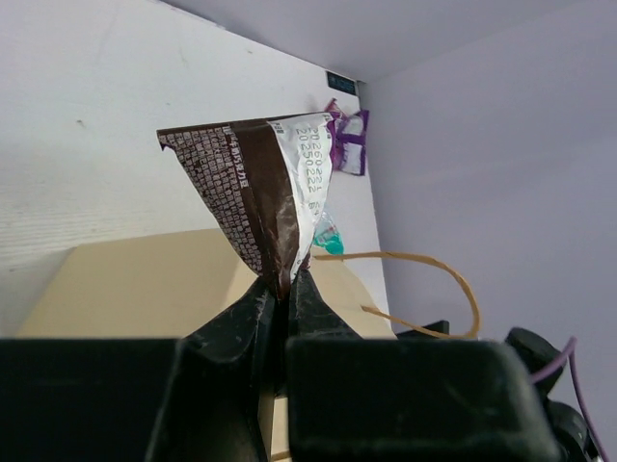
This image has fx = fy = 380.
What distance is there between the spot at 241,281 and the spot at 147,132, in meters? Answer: 0.325 m
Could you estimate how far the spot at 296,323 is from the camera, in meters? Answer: 0.089 m
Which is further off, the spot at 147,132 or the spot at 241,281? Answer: the spot at 147,132
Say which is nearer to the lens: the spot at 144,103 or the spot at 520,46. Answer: the spot at 144,103
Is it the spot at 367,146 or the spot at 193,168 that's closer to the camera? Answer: the spot at 193,168
